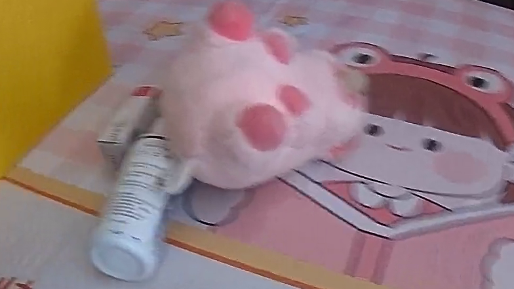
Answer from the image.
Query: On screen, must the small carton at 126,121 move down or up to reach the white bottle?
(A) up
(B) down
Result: B
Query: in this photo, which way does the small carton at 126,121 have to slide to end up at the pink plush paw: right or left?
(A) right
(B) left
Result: A
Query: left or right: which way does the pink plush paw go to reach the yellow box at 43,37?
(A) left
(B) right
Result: A
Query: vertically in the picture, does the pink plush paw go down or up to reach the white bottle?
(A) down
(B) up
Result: A
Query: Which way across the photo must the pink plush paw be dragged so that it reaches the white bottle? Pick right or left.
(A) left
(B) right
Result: A
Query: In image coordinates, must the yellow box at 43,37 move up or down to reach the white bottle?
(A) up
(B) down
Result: B
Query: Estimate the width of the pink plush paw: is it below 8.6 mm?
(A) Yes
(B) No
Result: B
